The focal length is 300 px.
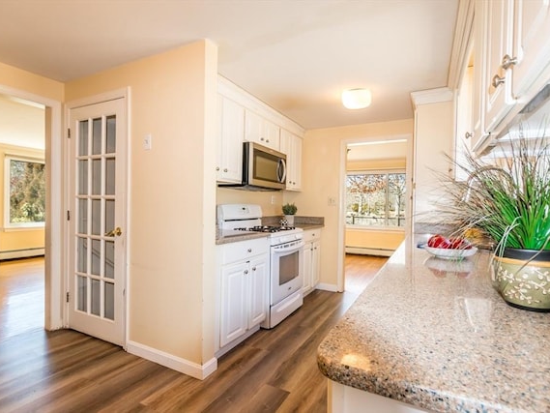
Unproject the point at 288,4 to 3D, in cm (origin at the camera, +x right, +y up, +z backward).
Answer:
(7, 109, -161)

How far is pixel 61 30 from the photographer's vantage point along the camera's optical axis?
190cm

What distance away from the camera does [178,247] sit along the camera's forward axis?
209 cm

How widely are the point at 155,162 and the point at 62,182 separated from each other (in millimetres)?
1174

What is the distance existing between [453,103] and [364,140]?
4.68ft

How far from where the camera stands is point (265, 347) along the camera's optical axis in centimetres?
245

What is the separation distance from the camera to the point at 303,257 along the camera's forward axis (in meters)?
3.60

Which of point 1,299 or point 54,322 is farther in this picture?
point 1,299

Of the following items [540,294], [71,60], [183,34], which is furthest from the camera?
[71,60]

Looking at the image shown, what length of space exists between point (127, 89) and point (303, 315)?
105 inches

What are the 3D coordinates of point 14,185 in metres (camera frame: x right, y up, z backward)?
(-5.18, 0.42, -6.06)

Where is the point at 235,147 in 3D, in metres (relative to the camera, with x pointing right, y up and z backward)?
(-0.37, 0.56, -2.83)

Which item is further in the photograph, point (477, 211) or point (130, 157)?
point (130, 157)

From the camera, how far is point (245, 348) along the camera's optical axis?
2.42 meters

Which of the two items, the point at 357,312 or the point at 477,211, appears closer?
the point at 357,312

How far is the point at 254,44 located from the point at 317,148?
2.35 meters

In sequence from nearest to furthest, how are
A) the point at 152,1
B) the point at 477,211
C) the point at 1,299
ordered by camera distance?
the point at 477,211 < the point at 152,1 < the point at 1,299

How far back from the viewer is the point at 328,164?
416 centimetres

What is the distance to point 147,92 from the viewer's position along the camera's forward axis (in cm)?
225

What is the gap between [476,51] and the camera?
1.39 meters

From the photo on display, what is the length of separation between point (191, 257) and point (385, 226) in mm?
5591

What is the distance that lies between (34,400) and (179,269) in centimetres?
105

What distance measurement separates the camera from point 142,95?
2269 mm
